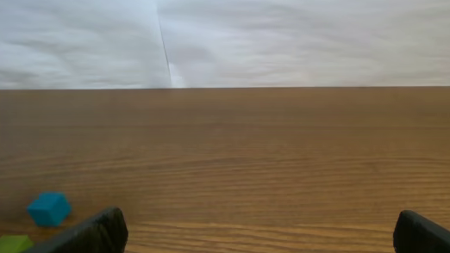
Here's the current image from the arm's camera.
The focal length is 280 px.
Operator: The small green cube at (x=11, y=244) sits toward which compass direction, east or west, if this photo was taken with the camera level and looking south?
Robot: east
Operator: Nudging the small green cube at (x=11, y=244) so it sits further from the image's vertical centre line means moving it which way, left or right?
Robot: left
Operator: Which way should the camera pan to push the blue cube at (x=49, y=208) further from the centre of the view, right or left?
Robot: right
